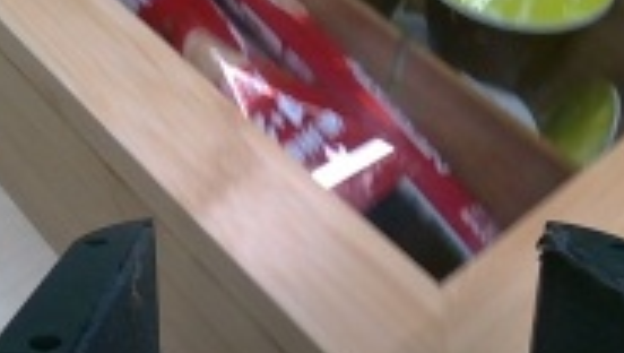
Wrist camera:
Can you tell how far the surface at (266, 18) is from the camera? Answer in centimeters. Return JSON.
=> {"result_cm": 18.8}
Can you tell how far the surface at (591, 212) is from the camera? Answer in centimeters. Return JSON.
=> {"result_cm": 13.7}
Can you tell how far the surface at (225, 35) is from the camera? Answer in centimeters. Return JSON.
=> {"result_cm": 17.5}
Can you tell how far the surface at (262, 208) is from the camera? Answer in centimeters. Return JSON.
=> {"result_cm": 13.1}
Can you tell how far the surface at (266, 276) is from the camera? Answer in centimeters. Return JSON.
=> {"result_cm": 12.2}
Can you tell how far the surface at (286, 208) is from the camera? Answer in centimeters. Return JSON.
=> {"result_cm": 13.1}
